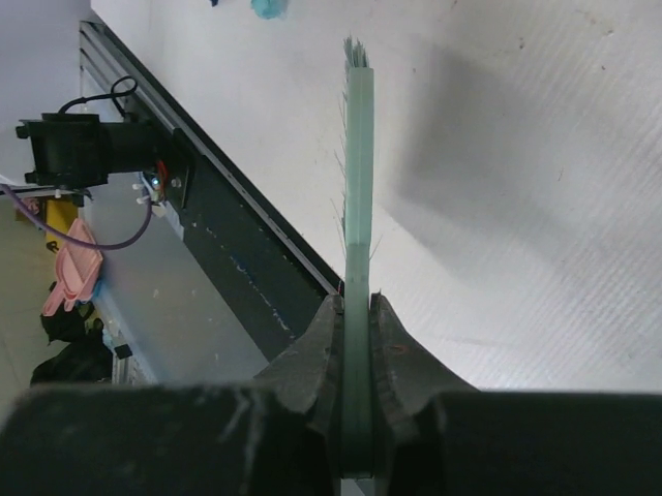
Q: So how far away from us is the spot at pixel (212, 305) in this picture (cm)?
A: 56.7 cm
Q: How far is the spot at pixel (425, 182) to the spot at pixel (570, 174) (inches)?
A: 3.7 in
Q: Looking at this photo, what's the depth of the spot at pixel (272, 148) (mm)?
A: 411 mm
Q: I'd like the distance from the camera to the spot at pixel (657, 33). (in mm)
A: 185 mm
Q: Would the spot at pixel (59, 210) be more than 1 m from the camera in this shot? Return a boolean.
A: true
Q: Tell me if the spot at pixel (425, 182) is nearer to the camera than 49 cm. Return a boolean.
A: true
